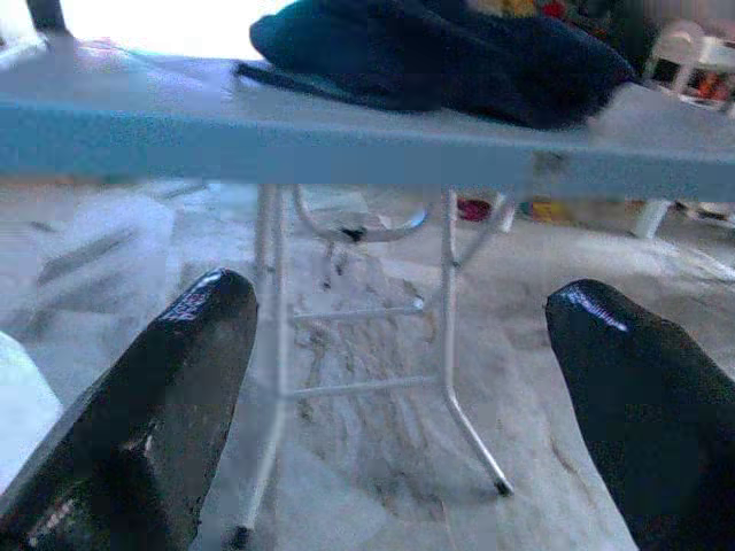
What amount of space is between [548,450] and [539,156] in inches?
31.86

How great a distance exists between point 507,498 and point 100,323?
96.9cm

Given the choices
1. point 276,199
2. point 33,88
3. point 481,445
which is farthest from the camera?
point 481,445

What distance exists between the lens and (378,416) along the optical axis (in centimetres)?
97.7

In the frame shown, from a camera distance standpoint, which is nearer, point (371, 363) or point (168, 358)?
point (168, 358)

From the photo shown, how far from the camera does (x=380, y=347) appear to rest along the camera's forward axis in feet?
3.786

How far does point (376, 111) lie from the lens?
339 millimetres

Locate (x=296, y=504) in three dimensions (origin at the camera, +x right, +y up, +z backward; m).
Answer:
(-0.125, -0.407, -0.814)

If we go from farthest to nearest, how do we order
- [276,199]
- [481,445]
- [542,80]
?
[481,445], [276,199], [542,80]

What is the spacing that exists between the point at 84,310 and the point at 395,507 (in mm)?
858

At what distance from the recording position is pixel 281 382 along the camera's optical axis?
33.49 inches

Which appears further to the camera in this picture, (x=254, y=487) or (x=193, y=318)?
(x=254, y=487)

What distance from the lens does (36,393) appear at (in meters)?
0.394

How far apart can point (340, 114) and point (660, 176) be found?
26.1 centimetres

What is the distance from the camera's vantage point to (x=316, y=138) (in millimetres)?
297

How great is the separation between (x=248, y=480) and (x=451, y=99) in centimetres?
74.9

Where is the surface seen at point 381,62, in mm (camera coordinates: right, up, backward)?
(11, 166, -367)

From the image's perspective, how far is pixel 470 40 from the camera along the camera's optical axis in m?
0.366

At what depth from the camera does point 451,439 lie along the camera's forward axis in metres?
0.953

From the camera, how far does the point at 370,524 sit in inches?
31.54

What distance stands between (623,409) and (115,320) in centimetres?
122.5

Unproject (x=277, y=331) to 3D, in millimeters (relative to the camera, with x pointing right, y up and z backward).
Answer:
(-158, -103, -810)

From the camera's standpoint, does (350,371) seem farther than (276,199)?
Yes
